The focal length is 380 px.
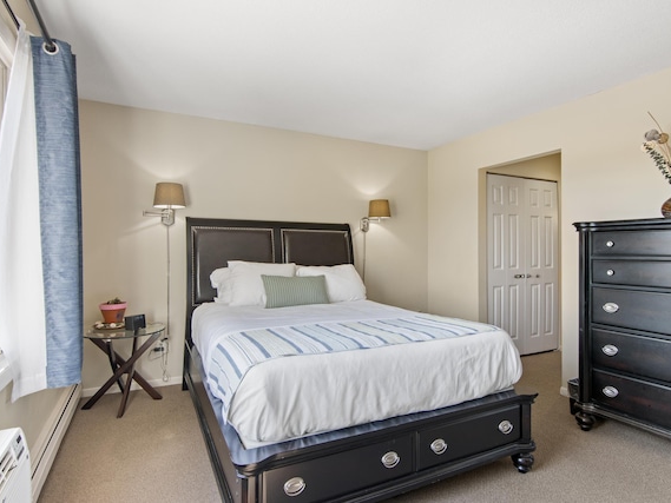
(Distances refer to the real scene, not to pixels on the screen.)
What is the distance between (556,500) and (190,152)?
373 centimetres

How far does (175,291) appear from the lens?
354 centimetres

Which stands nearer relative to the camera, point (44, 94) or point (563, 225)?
point (44, 94)

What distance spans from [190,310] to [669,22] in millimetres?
3917

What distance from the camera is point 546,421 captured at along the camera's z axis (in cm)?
273

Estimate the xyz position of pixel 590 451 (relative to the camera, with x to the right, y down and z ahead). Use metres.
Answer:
(1.57, 1.24, 2.31)

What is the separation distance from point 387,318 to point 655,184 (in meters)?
2.16

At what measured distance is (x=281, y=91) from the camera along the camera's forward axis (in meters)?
3.06

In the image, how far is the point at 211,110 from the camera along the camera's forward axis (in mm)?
3473

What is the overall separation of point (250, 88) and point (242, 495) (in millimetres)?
2742

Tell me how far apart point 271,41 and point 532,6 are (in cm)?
148

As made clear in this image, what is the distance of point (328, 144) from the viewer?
423 cm

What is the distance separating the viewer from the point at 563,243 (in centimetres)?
328

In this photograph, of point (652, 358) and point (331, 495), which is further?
point (652, 358)

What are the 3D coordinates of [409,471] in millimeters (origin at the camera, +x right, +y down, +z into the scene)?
(352, 1043, 1781)

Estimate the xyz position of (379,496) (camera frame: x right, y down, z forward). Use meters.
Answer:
(0.19, 1.10, 1.68)

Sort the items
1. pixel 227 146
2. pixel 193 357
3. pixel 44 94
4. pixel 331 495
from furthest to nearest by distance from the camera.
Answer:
1. pixel 227 146
2. pixel 193 357
3. pixel 44 94
4. pixel 331 495

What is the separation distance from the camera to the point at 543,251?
15.0 feet

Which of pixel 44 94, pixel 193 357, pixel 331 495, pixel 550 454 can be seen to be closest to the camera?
pixel 331 495

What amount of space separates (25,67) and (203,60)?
1.04 m

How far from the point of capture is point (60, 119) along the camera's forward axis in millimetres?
1953

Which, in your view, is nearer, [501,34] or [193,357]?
[501,34]

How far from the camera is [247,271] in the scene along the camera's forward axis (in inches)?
130
